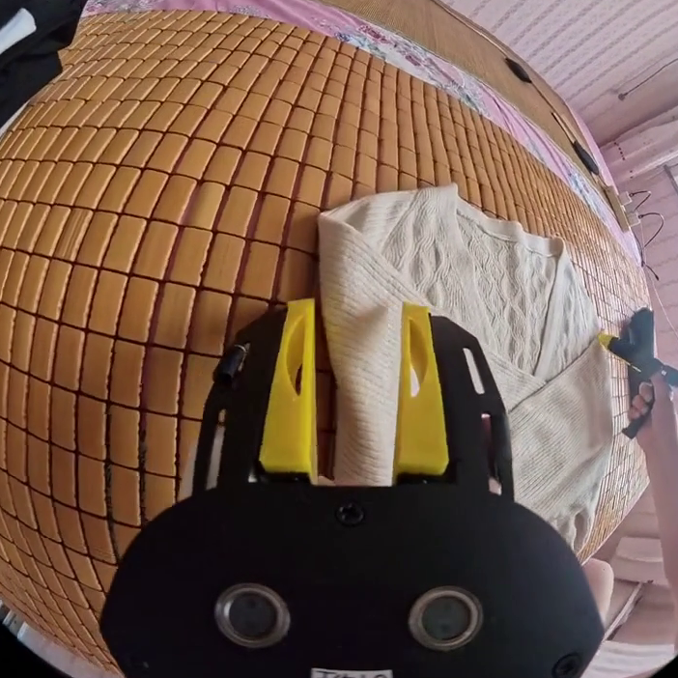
### Length of the straight line joining the bamboo mat at (135, 214) and the beige cardigan at (472, 281), in millimetres?
289 millimetres

### For the bamboo mat at (135, 214) and the beige cardigan at (472, 281), whose distance to the camera is larger?
the beige cardigan

### What distance separates the spot at pixel (300, 128) from the camera, in millimetres?
198 millimetres

### Is the spot at pixel (359, 113) nearer than 500 millimetres to the camera or not?
yep

### What is the depth value of the spot at pixel (363, 250), in millimetres?
179 millimetres

### Compare the depth of the spot at pixel (329, 140) and the spot at pixel (585, 300); which is closer to the camera?
the spot at pixel (329, 140)

